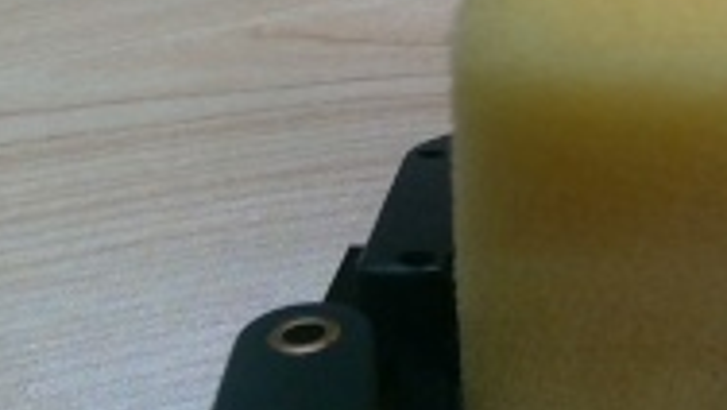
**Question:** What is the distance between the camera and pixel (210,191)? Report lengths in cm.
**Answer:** Estimated at 16.6 cm.

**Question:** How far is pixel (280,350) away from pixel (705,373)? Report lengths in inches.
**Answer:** Looks like 1.4 in.

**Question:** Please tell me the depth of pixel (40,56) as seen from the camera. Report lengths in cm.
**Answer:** The camera is 18.8 cm from pixel (40,56).

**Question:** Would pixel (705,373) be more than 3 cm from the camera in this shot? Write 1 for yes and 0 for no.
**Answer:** 1

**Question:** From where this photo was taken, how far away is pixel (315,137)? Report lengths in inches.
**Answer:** I'd estimate 6.8 in.

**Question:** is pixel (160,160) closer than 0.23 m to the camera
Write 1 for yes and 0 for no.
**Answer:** 1

